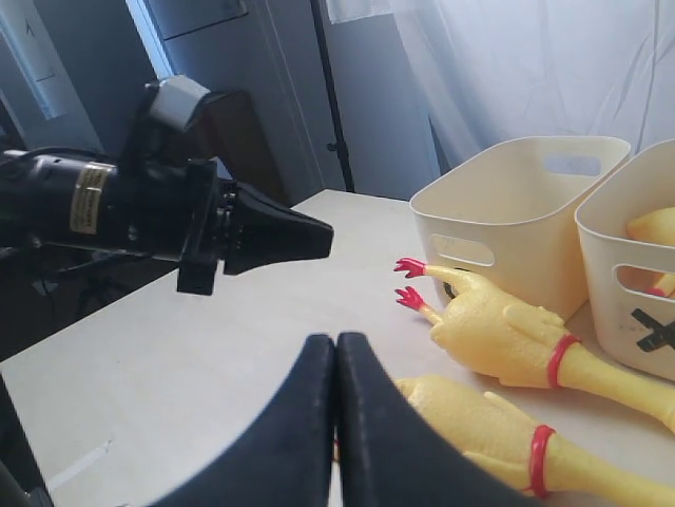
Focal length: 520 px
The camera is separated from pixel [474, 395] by 41.7 centimeters.
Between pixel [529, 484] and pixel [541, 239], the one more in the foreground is pixel [529, 484].
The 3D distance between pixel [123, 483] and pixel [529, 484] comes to 39.1 centimeters.
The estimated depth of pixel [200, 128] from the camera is 216.0 centimeters.
